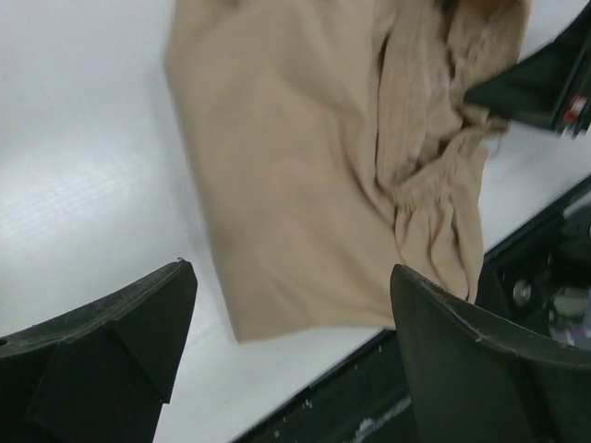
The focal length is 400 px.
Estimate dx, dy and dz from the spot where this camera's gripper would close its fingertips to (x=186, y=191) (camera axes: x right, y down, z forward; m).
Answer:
(-0.085, -0.042, 0.170)

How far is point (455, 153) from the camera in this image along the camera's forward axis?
386 millimetres

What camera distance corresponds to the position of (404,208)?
1.262 ft

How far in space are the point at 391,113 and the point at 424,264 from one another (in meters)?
0.150

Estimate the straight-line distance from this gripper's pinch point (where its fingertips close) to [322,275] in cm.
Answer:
21.6

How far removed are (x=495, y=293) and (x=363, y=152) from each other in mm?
238

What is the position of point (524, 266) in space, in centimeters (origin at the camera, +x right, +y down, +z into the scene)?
(26.9, 5.3, 46.3)

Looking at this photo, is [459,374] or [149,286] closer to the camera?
[459,374]

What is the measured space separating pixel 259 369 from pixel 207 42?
0.266m

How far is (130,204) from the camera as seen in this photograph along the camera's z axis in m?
0.303

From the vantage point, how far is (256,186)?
13.39 inches

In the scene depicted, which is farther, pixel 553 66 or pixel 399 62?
pixel 399 62

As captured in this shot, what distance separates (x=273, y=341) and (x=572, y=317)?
410 mm

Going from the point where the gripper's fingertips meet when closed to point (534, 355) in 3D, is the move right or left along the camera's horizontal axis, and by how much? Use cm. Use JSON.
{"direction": "right", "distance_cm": 4.1}

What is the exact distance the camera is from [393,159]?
1.253 ft

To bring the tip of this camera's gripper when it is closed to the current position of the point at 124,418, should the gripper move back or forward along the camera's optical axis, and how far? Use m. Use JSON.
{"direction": "back", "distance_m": 0.055}

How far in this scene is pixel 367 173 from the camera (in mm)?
365

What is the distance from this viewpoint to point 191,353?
0.317m

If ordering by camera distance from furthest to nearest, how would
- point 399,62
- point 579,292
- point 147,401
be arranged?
point 579,292
point 399,62
point 147,401

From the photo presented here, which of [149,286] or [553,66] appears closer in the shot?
[149,286]

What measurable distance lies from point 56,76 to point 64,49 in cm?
2.0

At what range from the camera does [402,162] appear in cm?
38.4

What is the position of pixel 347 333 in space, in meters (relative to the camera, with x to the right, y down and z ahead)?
(0.049, 0.105, 0.374)

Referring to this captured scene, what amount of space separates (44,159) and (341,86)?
22.9 cm

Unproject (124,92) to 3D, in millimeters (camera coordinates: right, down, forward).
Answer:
(-128, -97, 303)

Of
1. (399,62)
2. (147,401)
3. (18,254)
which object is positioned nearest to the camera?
(147,401)

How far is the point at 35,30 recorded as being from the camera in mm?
282
